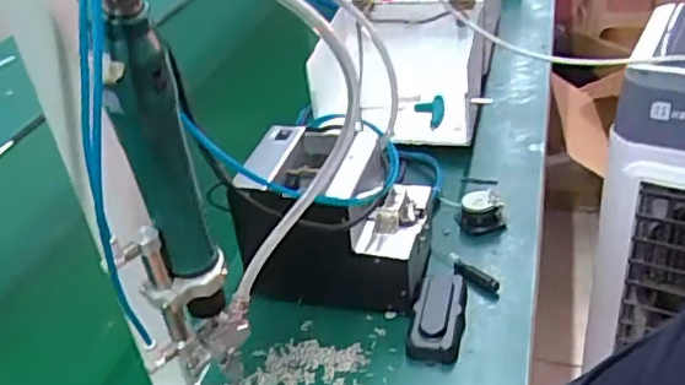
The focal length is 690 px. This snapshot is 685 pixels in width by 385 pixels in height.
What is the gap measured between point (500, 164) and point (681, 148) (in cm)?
22.8

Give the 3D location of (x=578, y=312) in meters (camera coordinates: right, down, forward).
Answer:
(0.556, 0.282, 1.631)

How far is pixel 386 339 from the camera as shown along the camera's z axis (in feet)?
2.25

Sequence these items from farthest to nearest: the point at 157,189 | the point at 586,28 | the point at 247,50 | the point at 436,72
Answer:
the point at 586,28 → the point at 247,50 → the point at 436,72 → the point at 157,189

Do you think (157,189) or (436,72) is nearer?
(157,189)

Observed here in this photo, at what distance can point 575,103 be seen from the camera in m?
1.94

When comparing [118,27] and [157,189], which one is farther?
[157,189]

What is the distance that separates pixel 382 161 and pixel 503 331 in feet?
0.73

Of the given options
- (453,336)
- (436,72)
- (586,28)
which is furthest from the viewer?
(586,28)

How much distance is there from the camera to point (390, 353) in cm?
67.3

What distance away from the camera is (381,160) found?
76.0 cm

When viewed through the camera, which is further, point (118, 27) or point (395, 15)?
point (395, 15)

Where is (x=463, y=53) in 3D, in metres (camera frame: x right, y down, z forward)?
(0.181, -0.209, 1.039)

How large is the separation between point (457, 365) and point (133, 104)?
423 millimetres

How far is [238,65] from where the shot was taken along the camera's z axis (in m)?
1.29

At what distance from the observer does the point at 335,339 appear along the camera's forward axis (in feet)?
2.27

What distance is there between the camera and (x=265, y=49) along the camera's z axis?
1.23 metres

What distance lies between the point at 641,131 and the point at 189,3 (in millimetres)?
652

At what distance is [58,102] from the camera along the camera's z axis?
478 mm

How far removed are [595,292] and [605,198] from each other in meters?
0.15

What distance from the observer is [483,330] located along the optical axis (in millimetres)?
682

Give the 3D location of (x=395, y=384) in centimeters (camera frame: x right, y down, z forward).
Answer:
(4.9, 17.7, 63.8)

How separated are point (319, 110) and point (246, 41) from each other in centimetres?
26.9
